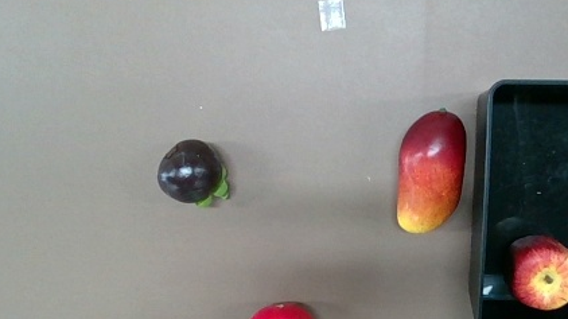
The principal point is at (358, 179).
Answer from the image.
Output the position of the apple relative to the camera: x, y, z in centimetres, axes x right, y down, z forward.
(17.4, 8.6, 48.7)
